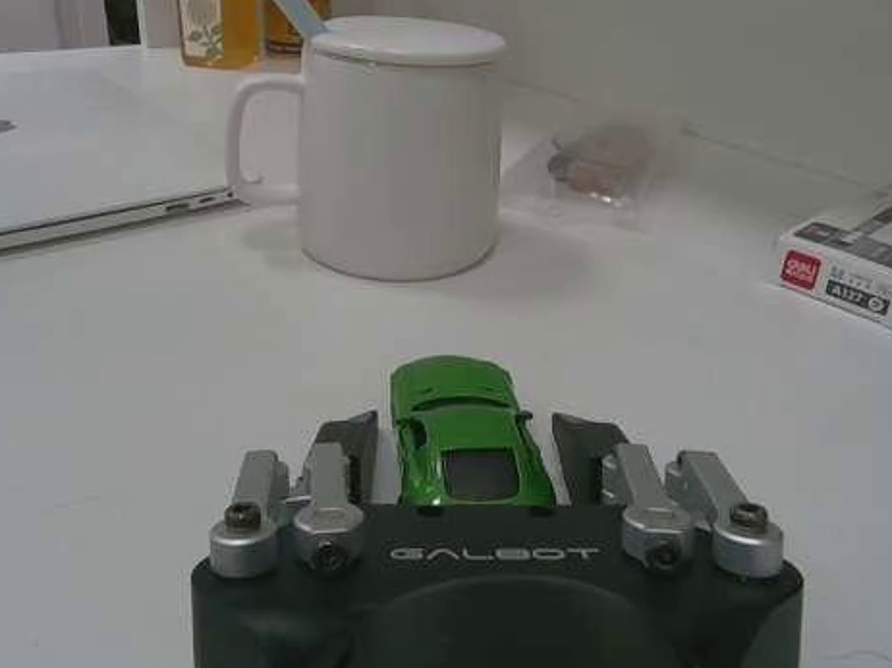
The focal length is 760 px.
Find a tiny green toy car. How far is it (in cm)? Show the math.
Position in the image: (468, 431)
Endpoints: (396, 431), (529, 431)
Apparent size = 529 - 396 = 133 px
Physical size ~ 3.6 cm
Distance from the camera = focal length * physical size / apparent size = 760 * 3.6 / 133 = 20.6 cm
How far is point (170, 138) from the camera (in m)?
0.449
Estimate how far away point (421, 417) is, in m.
0.203
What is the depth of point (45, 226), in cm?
33.3
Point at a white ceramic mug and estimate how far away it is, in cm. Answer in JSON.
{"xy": [396, 145], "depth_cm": 29.6}
